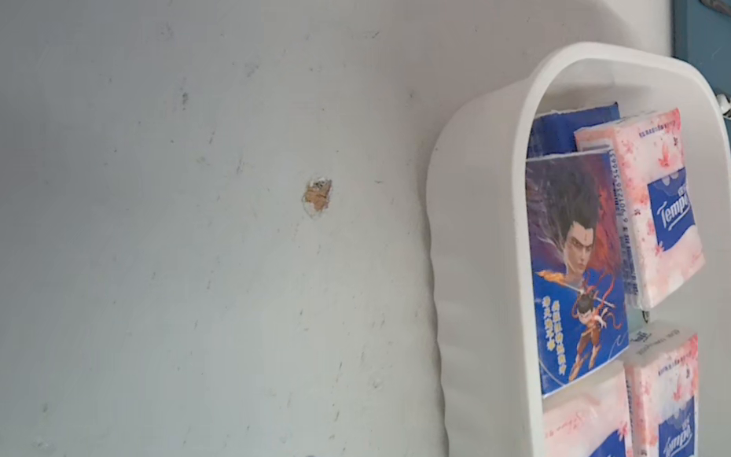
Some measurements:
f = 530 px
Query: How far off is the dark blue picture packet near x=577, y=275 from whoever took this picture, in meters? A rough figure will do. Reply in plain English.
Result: The dark blue picture packet near x=577, y=275 appears at a camera distance of 0.18 meters.
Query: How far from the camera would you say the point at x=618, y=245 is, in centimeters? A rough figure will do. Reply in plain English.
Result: The point at x=618, y=245 has a depth from the camera of 19 centimeters.
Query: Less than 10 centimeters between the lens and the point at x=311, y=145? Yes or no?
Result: no
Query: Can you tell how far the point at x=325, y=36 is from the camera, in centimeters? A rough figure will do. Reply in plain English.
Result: Seen from the camera, the point at x=325, y=36 lies at a depth of 19 centimeters.
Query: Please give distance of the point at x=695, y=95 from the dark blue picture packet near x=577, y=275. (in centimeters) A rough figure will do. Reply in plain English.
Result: A string stretched from the point at x=695, y=95 to the dark blue picture packet near x=577, y=275 would measure 12 centimeters.
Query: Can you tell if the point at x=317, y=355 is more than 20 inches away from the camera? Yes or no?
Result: no
